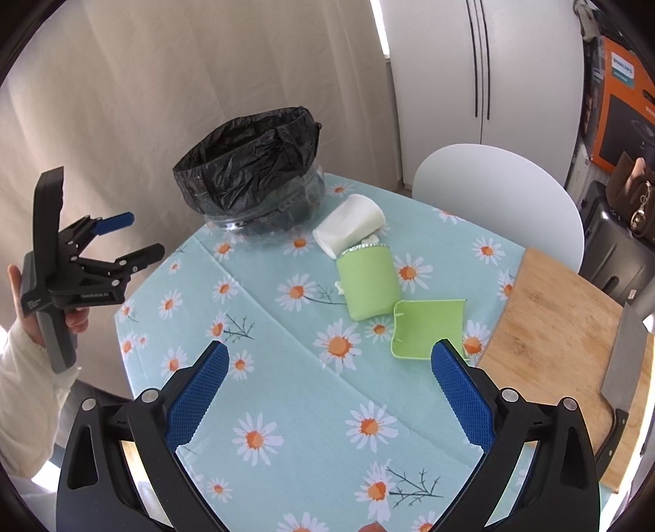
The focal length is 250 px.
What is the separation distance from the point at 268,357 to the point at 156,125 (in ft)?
2.095

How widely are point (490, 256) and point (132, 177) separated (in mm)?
803

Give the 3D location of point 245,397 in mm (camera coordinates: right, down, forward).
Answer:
(-100, 155, 273)

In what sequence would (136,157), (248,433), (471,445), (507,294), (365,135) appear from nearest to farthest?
(471,445), (248,433), (507,294), (136,157), (365,135)

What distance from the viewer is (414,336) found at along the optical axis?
258 millimetres

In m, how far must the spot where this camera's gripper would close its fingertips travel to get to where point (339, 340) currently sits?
0.174

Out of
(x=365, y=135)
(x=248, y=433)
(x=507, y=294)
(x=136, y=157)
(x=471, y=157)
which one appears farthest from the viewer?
(x=365, y=135)

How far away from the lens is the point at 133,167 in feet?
1.548

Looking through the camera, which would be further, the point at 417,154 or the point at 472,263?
the point at 417,154

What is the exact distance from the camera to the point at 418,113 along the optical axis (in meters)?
1.113

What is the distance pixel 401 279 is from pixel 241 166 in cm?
25.4

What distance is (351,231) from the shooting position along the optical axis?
0.340 meters

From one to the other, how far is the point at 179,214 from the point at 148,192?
126 mm

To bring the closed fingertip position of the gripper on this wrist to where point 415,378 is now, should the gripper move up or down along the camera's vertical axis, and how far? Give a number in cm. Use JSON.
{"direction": "down", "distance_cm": 7.9}

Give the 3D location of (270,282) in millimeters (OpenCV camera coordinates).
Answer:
(-85, 16, 379)

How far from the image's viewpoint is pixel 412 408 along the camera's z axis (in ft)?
0.742

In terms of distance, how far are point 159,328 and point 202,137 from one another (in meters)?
0.532

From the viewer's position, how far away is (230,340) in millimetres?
331

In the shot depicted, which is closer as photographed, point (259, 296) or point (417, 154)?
point (259, 296)

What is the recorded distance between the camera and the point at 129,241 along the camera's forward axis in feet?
1.789

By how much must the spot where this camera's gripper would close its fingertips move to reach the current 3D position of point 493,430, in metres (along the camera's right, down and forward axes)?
(0.051, 0.013, -0.075)

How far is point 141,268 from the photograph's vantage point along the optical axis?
0.607ft

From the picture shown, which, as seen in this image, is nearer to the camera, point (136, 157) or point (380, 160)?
point (136, 157)

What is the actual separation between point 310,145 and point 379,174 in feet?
3.644

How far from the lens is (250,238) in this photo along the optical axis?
1.240 feet

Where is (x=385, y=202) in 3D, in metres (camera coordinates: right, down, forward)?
(0.107, -0.125, 0.435)

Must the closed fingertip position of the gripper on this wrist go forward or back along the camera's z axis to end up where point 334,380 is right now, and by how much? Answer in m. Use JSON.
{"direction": "forward", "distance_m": 0.137}
